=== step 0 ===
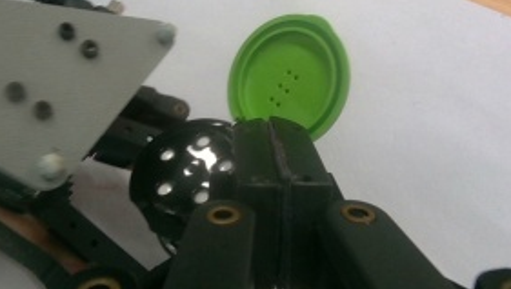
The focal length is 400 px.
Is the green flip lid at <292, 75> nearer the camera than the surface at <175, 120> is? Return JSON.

{"answer": true}

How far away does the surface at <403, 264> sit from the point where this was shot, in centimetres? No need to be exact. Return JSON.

{"answer_cm": 6}

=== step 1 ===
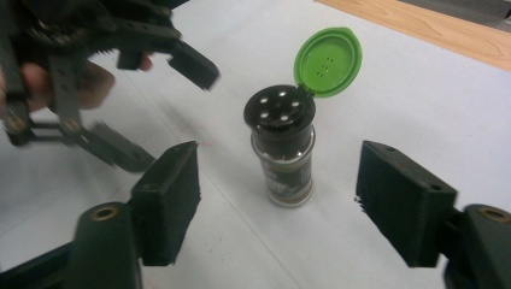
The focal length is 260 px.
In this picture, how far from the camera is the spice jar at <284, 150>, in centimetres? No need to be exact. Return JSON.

{"answer_cm": 16}

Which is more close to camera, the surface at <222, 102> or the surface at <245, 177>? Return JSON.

{"answer": "surface at <245, 177>"}

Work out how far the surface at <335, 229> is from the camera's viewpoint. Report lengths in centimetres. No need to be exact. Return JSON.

{"answer_cm": 21}

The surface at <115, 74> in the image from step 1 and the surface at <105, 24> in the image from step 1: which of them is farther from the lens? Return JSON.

{"answer": "surface at <115, 74> in the image from step 1"}

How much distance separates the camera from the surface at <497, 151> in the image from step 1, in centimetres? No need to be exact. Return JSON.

{"answer_cm": 22}

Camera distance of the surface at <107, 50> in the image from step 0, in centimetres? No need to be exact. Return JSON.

{"answer_cm": 10}

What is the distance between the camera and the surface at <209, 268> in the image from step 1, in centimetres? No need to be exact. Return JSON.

{"answer_cm": 21}

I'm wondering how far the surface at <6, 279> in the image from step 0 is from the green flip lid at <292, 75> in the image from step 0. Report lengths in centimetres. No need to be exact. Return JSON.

{"answer_cm": 20}

